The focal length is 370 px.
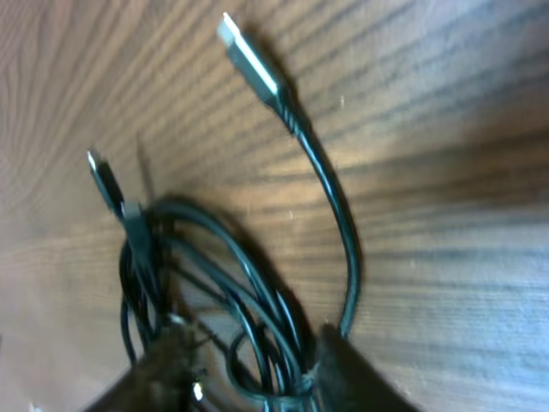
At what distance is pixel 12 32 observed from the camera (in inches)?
8.86

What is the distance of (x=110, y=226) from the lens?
0.238 meters

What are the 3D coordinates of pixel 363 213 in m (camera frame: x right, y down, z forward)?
(0.030, 0.002, 0.126)

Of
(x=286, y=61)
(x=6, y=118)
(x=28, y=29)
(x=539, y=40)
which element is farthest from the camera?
(x=6, y=118)

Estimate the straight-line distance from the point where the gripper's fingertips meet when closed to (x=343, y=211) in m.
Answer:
0.054

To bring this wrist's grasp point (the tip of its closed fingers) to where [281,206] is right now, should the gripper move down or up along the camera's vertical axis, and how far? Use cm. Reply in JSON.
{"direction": "up", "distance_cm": 3.4}

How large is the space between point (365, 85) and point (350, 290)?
0.071 meters

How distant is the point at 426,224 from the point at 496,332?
0.038 metres

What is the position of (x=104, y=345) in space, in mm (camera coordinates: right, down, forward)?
(-152, 124, 325)

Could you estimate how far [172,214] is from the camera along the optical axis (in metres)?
0.181

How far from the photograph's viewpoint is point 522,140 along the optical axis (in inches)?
3.65

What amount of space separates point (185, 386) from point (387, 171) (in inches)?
3.22

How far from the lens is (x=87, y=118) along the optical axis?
0.681 feet

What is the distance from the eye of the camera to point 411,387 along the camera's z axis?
139 millimetres

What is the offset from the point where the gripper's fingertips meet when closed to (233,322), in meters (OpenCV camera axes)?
(-0.017, 0.024, 0.092)

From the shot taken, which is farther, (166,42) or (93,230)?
(93,230)

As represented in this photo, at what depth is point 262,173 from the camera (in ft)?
0.476

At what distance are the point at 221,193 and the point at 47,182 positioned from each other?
18.6 cm

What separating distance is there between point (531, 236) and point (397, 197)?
0.036 meters

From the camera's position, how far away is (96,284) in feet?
0.941

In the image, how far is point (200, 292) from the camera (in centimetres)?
19.6

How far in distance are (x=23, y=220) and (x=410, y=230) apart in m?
0.358

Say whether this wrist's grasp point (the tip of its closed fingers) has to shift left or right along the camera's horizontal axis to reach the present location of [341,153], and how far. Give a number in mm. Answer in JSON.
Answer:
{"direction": "right", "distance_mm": 26}

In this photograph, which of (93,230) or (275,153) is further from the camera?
(93,230)

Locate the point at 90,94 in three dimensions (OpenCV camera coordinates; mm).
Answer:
(-100, -61, 197)

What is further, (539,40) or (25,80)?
(25,80)

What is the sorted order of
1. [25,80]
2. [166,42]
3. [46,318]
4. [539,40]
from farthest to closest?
[46,318], [25,80], [166,42], [539,40]
